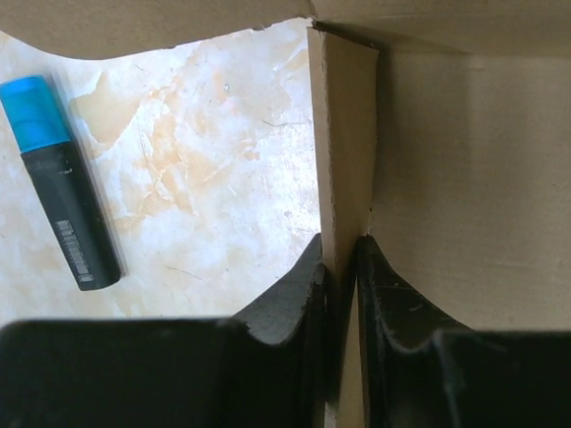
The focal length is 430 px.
Going by the picture, should the box @ 533,82 be shifted right or left to make it less off-centre?
Left.
Would cropping away the left half of this picture keep the blue cap @ 34,114 in view?
No.
If arms enter from the left and right edges of the photo and the nearer arm always does the grasp, should the right arm take the blue cap @ 34,114?
No.
